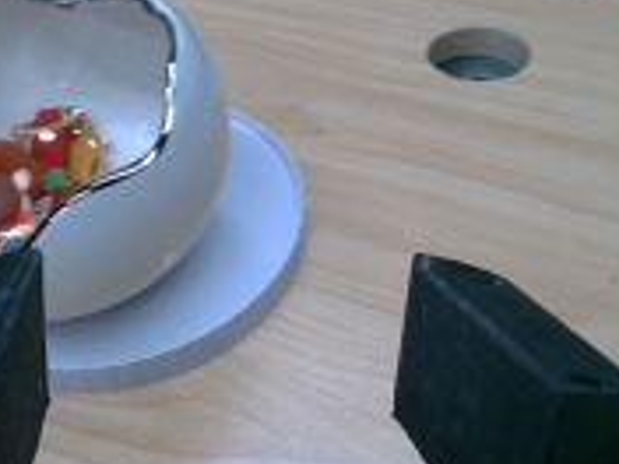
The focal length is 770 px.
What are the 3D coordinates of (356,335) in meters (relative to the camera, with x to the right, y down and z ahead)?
(0.017, 0.039, 0.292)

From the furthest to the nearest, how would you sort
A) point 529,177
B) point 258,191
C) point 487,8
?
point 487,8 → point 529,177 → point 258,191

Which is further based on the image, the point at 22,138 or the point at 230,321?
the point at 22,138

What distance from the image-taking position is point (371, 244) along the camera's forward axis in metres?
0.326

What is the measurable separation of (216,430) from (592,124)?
22.6 cm

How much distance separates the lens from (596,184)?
0.349 m

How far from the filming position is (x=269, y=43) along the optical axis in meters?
0.437

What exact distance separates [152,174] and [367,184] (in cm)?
14.3

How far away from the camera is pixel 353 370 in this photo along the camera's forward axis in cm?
28.1

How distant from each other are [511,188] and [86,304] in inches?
7.55

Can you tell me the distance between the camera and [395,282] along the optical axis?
31.1 centimetres

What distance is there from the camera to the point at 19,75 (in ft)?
1.026

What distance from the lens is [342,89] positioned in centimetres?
40.3

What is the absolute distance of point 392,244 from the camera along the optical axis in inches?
12.82

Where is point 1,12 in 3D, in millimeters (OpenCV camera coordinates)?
(-120, -87, 288)

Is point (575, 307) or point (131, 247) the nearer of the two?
point (131, 247)

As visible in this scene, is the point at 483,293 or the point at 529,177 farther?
the point at 529,177

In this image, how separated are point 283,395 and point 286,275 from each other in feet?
0.170

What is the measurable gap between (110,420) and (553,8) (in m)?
0.327

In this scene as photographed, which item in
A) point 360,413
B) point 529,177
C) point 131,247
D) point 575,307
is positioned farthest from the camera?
point 529,177

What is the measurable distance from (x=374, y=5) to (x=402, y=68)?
6.5 cm

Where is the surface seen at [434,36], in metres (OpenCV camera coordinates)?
(0.063, -0.103, 0.434)

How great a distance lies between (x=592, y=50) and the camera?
1.372ft
